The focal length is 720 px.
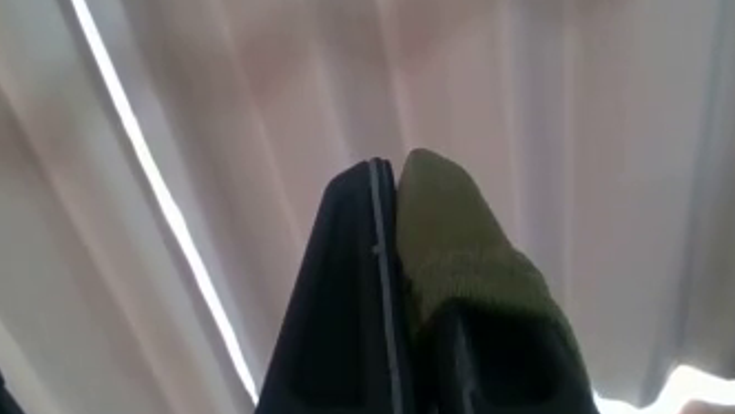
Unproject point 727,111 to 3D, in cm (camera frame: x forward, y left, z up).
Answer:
(86.5, -42.3, 11.3)

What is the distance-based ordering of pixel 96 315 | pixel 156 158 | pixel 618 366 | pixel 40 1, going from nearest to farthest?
pixel 40 1 < pixel 156 158 < pixel 96 315 < pixel 618 366

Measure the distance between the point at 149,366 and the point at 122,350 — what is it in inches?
1.99

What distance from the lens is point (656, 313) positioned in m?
1.046

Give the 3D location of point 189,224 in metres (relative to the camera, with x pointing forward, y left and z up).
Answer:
(0.762, 0.191, -0.018)

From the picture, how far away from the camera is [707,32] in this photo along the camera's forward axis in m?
0.778

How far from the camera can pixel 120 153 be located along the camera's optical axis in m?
0.696

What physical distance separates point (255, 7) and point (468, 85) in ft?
0.769

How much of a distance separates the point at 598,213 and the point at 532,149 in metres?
0.169

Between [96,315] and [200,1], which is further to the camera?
[96,315]

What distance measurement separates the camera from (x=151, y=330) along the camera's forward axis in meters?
0.889

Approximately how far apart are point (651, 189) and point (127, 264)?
0.638 metres

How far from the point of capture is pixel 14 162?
71.5cm

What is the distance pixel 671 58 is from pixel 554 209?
0.715 ft

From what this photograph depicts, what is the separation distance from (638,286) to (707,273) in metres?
0.112

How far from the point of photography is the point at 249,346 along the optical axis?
901 millimetres

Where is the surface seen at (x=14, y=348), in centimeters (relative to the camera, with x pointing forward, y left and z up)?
(80.6, 40.5, -16.2)

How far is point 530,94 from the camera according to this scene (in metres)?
0.770

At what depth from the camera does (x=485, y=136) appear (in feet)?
2.605

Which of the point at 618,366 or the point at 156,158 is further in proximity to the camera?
the point at 618,366

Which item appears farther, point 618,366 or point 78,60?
point 618,366

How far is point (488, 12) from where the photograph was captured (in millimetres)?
704

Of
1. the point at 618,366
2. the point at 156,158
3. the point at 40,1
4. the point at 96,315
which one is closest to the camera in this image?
the point at 40,1
